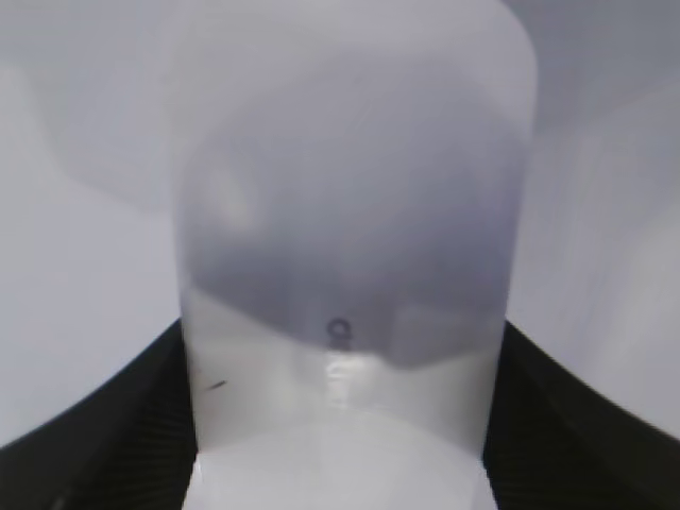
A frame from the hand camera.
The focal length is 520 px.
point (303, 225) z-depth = 0.095 metres.
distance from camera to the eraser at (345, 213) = 0.094 metres.
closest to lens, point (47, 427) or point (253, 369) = Point (47, 427).
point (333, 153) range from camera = 0.092 metres.
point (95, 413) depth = 0.078 metres.
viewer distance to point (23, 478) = 0.062 metres.
